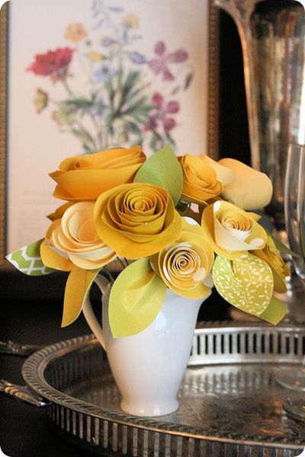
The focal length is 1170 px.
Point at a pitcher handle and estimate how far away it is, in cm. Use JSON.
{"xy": [91, 314], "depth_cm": 103.5}
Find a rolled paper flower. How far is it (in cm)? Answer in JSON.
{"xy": [96, 173], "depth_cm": 96.2}
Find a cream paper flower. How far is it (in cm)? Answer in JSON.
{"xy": [186, 262], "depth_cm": 95.1}
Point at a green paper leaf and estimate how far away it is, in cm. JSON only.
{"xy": [135, 299], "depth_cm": 95.1}
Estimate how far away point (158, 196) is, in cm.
94.1
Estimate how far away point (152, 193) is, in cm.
94.2
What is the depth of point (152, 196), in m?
0.941
